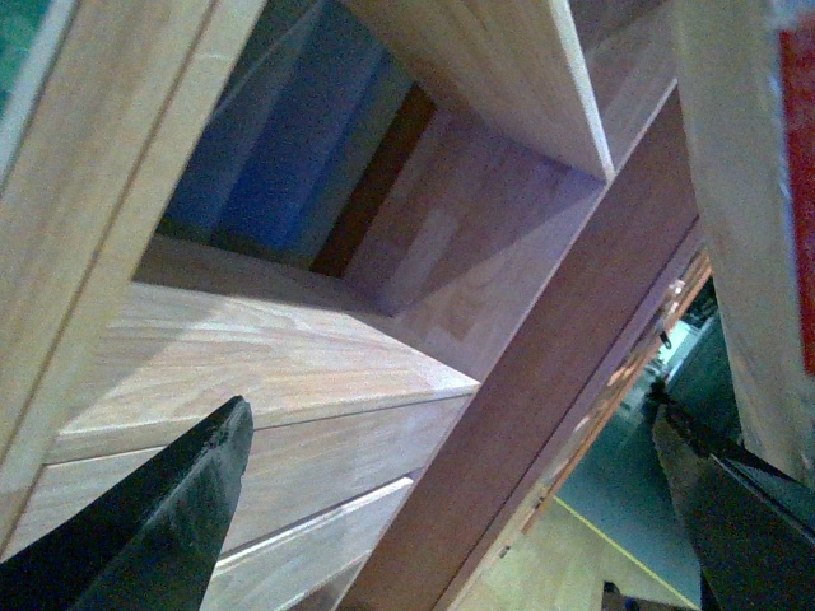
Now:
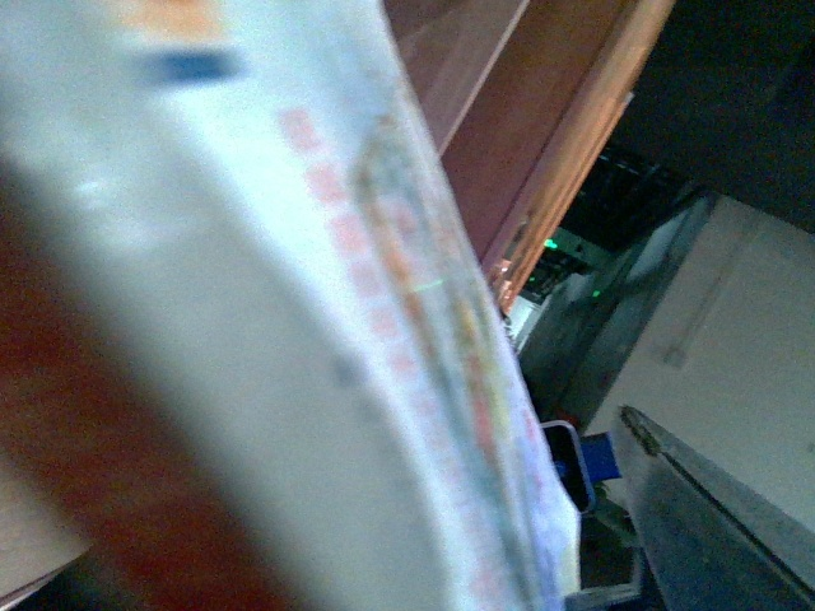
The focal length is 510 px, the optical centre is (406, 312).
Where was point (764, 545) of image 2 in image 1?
on the gripper
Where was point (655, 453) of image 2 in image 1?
on the gripper
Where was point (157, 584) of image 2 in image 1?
on the gripper
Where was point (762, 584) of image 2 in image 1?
on the gripper
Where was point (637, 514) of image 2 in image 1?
on the gripper
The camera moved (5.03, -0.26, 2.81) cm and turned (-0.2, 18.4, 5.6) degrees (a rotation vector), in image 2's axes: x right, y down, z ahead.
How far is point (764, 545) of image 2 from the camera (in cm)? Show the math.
In image 1: it moves with the camera, so can't triangulate
Depth by eye ≈ 6.7 cm
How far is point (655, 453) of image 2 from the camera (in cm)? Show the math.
In image 1: it moves with the camera, so can't triangulate
Depth by eye ≈ 8.5 cm
